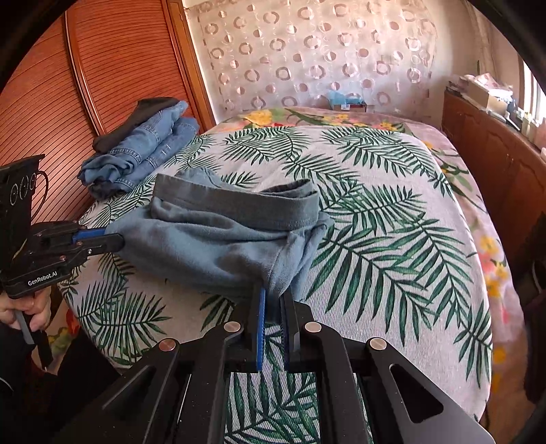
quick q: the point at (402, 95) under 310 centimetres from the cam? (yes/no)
Yes.
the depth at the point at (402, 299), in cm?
It's 13.0 centimetres away.
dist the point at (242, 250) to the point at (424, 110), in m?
2.161 metres
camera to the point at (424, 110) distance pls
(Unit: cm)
I'd estimate 129.4 centimetres.
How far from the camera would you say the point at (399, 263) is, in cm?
Looks like 15.0 centimetres.
